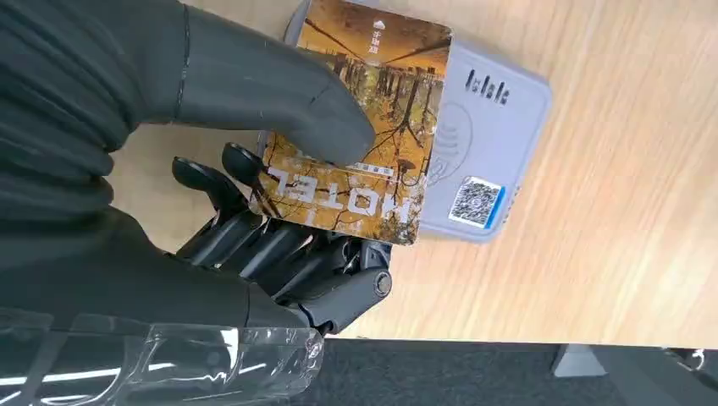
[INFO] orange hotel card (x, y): (406, 101)
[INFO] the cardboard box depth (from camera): Not found
